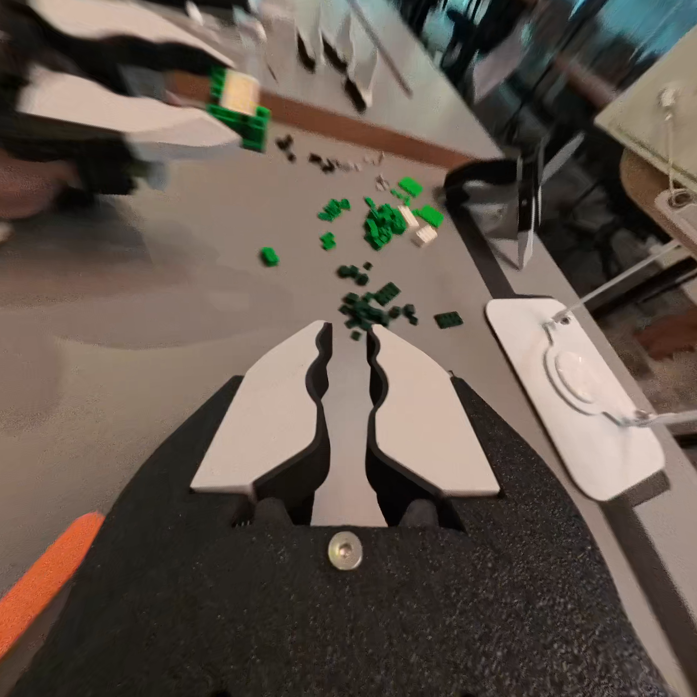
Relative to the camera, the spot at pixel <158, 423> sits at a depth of 179 millimetres.
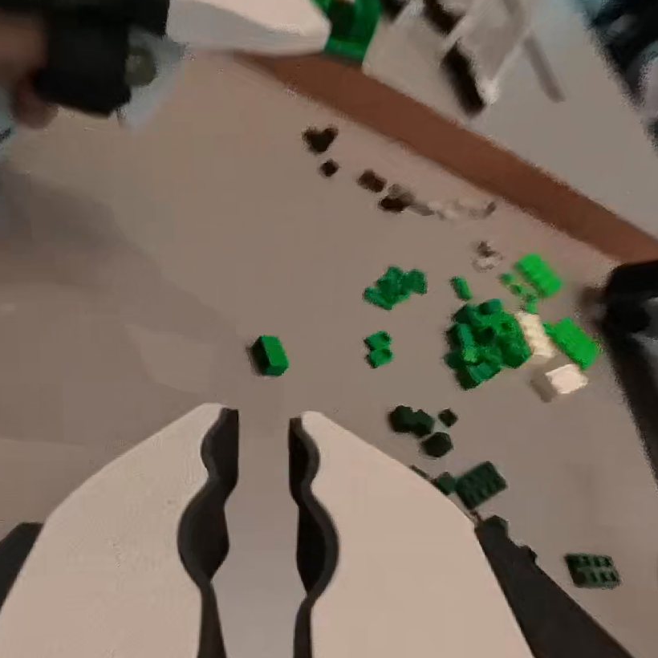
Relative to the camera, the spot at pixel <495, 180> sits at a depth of 534 millimetres.
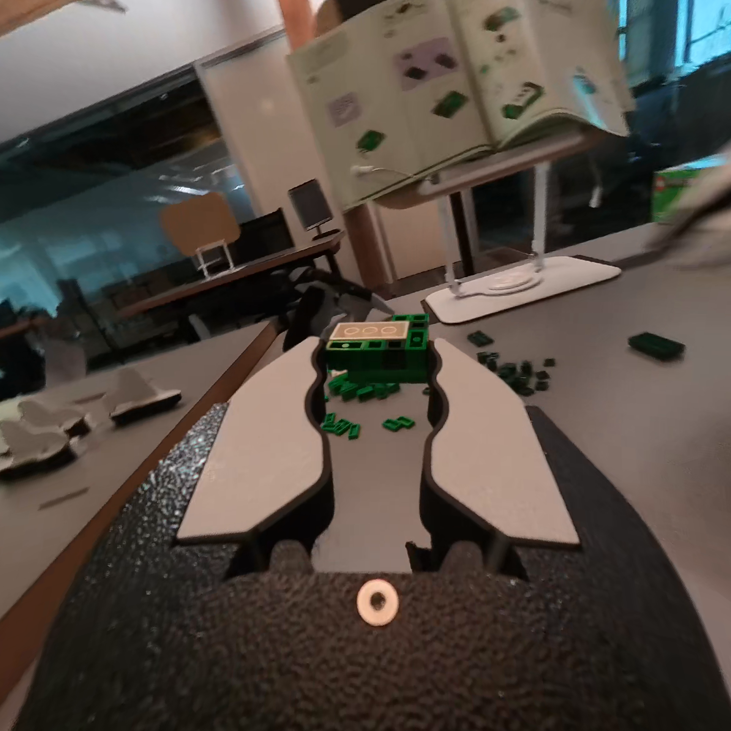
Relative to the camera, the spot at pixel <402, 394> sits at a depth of 317 millimetres.
